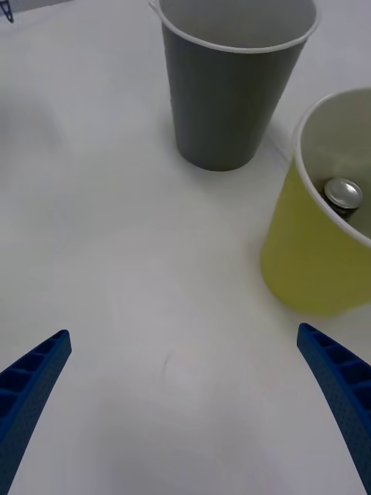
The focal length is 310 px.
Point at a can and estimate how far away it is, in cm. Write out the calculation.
Pixel: (342, 193)
Endpoints: (328, 180), (356, 209)
Size in pixels = sqrt((356 - 328)^2 + (209 - 180)^2) = 40 px
Physical size ≈ 5.2 cm
Depth = focal length * physical size / size in pixels = 310 * 5.2 / 40 = 40.3 cm
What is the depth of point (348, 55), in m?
0.72
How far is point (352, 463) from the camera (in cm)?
35.5
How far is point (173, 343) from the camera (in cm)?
40.6
